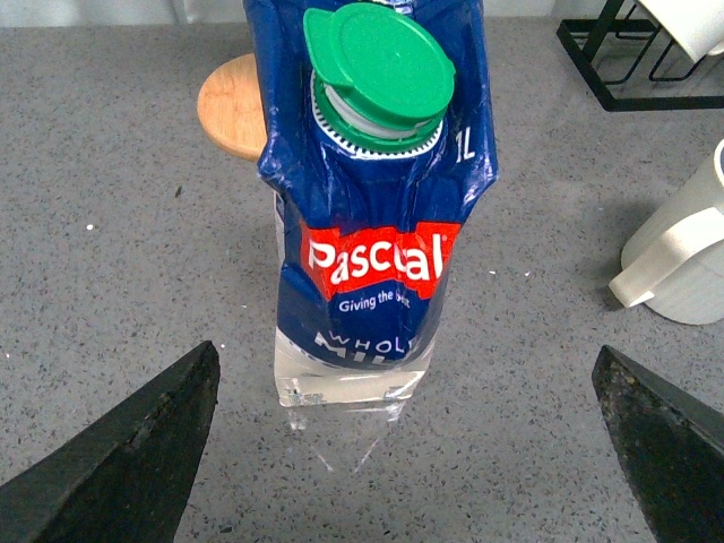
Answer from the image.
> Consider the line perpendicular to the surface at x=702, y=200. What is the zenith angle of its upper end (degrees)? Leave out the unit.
85
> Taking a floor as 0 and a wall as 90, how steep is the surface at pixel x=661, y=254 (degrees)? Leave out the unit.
84
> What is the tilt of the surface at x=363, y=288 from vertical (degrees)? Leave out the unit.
30
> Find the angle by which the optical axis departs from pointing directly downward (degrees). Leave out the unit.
34
